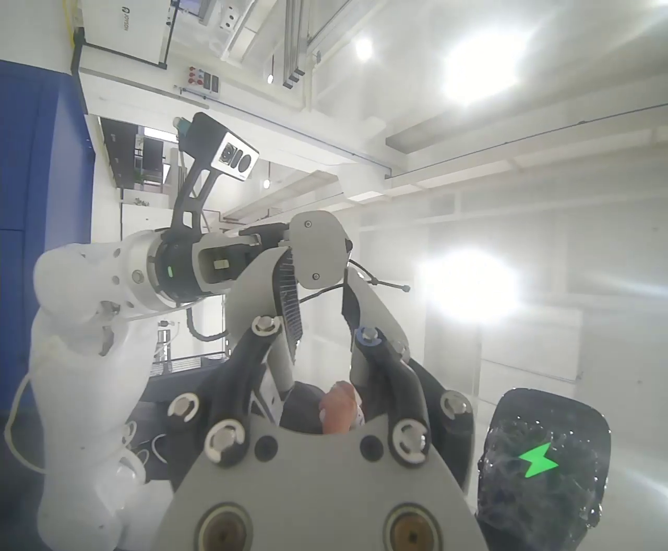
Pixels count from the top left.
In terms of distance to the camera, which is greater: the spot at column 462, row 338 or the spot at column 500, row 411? The spot at column 462, row 338
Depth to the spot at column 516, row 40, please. 3.64 metres
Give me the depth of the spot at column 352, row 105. 5.83 metres
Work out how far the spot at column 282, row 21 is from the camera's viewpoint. 4.79 metres
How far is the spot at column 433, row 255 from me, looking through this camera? 6.61 metres
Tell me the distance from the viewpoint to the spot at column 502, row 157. 4.64 metres
